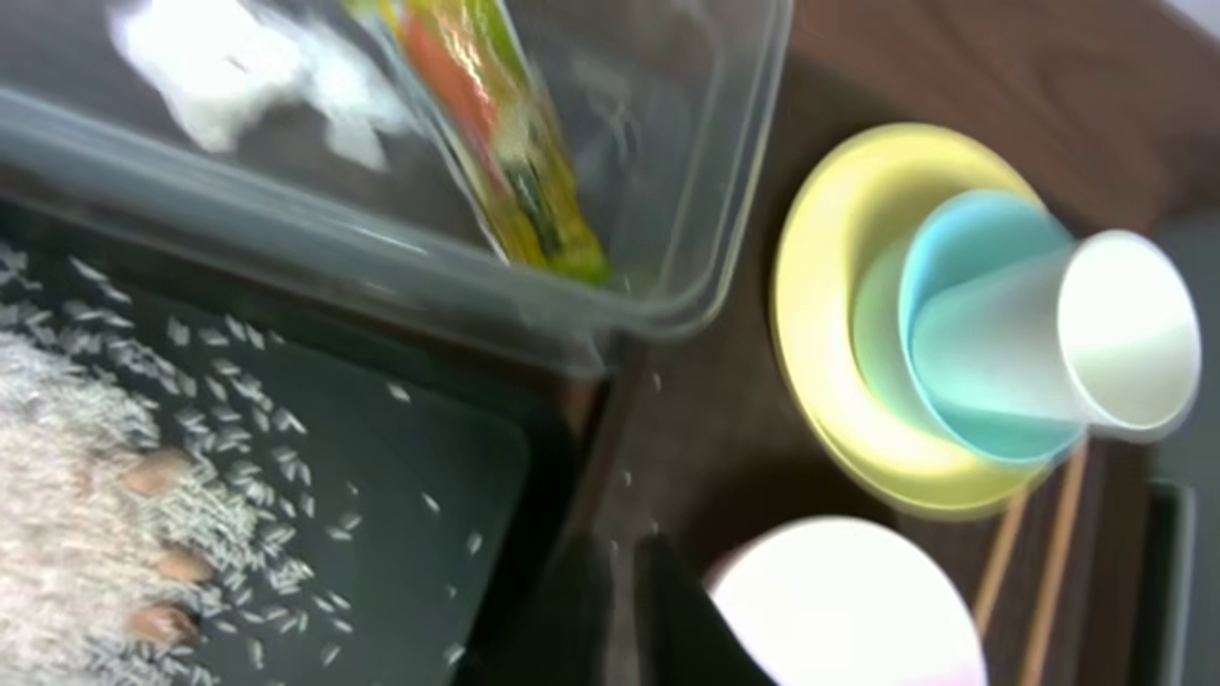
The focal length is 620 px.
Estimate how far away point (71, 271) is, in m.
0.21
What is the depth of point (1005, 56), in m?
0.36
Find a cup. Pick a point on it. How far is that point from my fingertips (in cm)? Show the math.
Where the fingertips would meet: at (608, 563), depth: about 9.5 cm
Cup: at (1057, 342), depth: about 21.5 cm
Forward = object depth - fingertip depth = 21.5 - 9.5 = 12.0 cm
Right of the fingertips: about 15.6 cm
Down from the fingertips: about -3.4 cm
Distance = sqrt(forward^2 + right^2 + down^2) = sqrt(12.0^2 + 15.6^2 + (-3.4)^2) = 20.0 cm
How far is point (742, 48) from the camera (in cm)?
19.0
